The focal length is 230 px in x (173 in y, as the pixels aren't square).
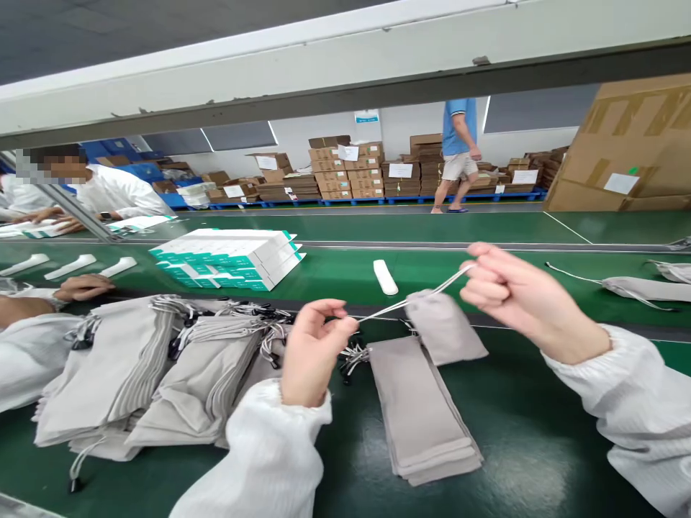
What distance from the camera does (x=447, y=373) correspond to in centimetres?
32.3

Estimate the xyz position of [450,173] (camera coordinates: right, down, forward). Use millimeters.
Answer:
(1081, -1176, 2212)

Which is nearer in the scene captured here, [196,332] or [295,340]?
[295,340]

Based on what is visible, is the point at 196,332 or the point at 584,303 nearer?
the point at 196,332

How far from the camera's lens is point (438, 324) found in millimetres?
241

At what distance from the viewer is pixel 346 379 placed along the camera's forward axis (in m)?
0.345

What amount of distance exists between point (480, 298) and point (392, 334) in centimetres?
26.0

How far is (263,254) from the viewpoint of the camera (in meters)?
0.588

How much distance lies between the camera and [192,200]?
179.55 inches

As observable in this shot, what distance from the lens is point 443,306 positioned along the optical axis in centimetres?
23.3

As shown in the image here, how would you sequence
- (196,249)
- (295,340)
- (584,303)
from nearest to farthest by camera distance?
(295,340) < (584,303) < (196,249)

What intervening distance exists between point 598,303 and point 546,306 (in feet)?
1.555

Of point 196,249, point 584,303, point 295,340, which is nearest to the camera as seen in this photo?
point 295,340

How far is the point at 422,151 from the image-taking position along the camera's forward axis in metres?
3.035

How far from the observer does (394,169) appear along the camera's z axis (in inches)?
120.39

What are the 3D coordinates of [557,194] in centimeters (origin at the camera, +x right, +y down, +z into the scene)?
(114.2, -46.8, 107.4)

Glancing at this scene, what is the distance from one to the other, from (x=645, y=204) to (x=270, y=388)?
1349 millimetres

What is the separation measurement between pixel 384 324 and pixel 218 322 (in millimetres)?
268

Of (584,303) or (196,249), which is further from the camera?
(196,249)

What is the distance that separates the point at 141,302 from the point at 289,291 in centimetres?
34.0

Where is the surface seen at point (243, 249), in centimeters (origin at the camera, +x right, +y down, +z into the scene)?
(-23.7, -3.0, 58.0)

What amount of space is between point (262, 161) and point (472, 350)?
450.0cm

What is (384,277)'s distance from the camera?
574 millimetres
